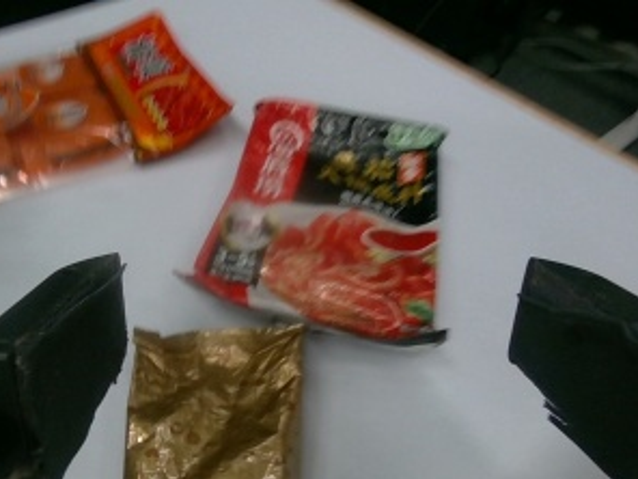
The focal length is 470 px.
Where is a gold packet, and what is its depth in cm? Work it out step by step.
Location: (212, 436)
Opposite edges: (128, 421), (298, 421)
Size in the image = 298 - 128 = 170 px
True size ≈ 8.0 cm
Distance = focal length × true size / size in the image = 470 × 8.0 / 170 = 22.1 cm
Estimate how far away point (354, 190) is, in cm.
32.5
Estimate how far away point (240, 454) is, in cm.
21.1
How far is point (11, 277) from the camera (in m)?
0.292
